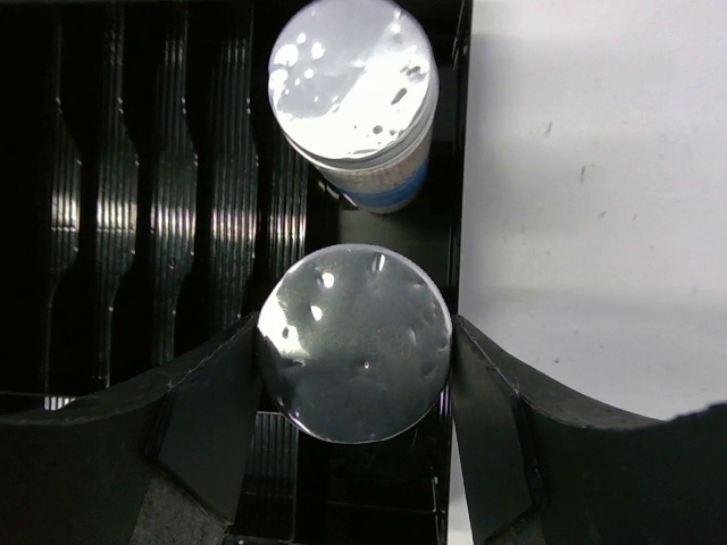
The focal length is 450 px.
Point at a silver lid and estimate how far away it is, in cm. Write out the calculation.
Pixel: (354, 324)
Edges: (354, 244), (354, 442)
Apparent size = 442 - 244 = 198 px
Actual size ≈ 5.6 cm
Depth = focal length * actual size / apparent size = 450 * 5.6 / 198 = 12.7 cm
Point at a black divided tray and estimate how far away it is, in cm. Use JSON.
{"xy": [163, 203], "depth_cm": 30.1}
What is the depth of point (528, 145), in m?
0.29
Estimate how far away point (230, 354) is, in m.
0.11
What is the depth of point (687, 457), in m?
0.04
